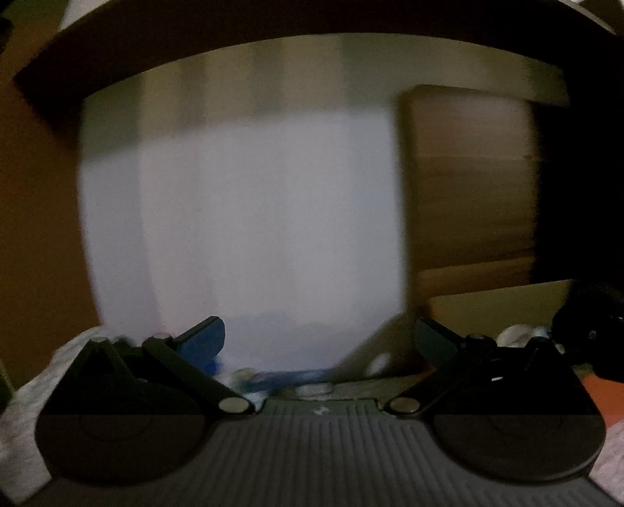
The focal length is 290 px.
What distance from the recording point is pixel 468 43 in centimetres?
28.3

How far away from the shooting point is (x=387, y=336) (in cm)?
34.2

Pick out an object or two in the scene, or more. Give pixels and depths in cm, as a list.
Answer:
- white back panel [242, 218]: 32.0 cm

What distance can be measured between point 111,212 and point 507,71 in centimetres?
59.5

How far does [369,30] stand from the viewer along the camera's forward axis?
0.915 ft

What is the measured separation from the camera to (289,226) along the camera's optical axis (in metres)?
0.322

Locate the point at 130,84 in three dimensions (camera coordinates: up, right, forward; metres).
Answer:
(0.240, -0.273, 0.289)

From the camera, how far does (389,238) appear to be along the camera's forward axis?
32.3cm

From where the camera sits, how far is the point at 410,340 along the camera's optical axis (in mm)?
342

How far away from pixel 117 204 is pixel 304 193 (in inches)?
10.15

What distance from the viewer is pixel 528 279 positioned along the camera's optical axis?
327 mm

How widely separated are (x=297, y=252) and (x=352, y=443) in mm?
284

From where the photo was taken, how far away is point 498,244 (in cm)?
32.0

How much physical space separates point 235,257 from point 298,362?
0.155 metres

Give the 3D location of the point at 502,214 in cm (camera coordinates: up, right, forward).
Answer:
(4.9, 23.3, 31.6)
